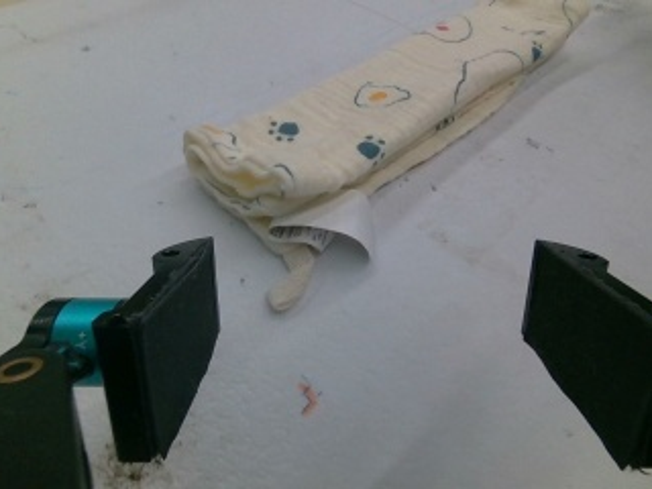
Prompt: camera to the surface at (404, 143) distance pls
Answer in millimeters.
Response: 207

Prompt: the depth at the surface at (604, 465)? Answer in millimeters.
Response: 142

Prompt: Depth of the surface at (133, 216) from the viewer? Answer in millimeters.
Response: 197

